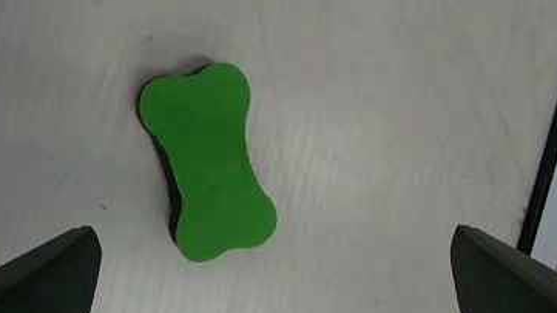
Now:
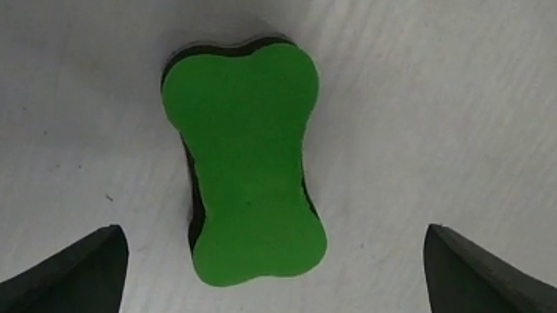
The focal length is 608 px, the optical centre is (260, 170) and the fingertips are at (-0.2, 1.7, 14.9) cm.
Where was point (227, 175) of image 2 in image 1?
[194, 165]
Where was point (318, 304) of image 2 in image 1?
[279, 279]
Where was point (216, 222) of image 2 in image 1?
[191, 205]
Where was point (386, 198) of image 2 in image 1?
[316, 183]
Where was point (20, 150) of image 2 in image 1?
[31, 175]
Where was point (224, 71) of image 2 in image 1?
[182, 86]
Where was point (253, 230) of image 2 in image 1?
[220, 208]
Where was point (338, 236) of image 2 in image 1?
[285, 219]
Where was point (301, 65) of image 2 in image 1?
[235, 76]
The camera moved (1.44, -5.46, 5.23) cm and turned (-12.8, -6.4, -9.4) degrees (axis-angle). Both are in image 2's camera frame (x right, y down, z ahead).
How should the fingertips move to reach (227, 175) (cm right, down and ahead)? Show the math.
Same point in image 1: (194, 165)
Lens distortion: small
Corrected for the turn = (194, 165) rotated by (12.8, 6.4, 9.4) degrees = (274, 22)
Disparity in y = 22 - 175 = -153 px
Pixels from centre = 22 - 170 = -148 px
Depth = (focal length * move down - pixels from centre * move ahead) / disparity = (608 * (-5.46) - (-148) * 5.23) / (-153) = (-3319.68 - (-774.04)) / (-153) = -2545.64 / (-153) = 16.6 cm
Right of the camera = (x - centre x) * depth / focal length = (227 - 260) * 16.6 / 608 = -0.9 cm
Down from the camera = (y - centre y) * depth / focal length = (175 - 170) * 16.6 / 608 = 0.1 cm
Offset = (right, down, depth) - fingertips = (-0.9, 0.1, 16.6) - (-0.2, 1.7, 14.9) = (-0.7, -1.6, 1.7) cm
If I closed now, would that point be between the fingertips? no
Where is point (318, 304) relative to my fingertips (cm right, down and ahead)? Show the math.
Same point in image 1: (279, 279)
Lens distortion: small
Corrected for the turn = (279, 279) rotated by (12.8, 6.4, 9.4) degrees = (340, 150)
Disparity in y = 150 - 304 = -154 px
Pixels from centre = 150 - 170 = -20 px
Depth = (focal length * move down - pixels from centre * move ahead) / disparity = (608 * (-5.46) - (-20) * 5.23) / (-154) = (-3319.68 - (-104.6)) / (-154) = -3215.08 / (-154) = 20.9 cm
Right of the camera = (x - centre x) * depth / focal length = (318 - 260) * 20.9 / 608 = 2.0 cm
Down from the camera = (y - centre y) * depth / focal length = (304 - 170) * 20.9 / 608 = 4.6 cm
Offset = (right, down, depth) - fingertips = (2.0, 4.6, 20.9) - (-0.2, 1.7, 14.9) = (2.2, 2.9, 6.0) cm
If I closed now, would that point be between the fingertips? no
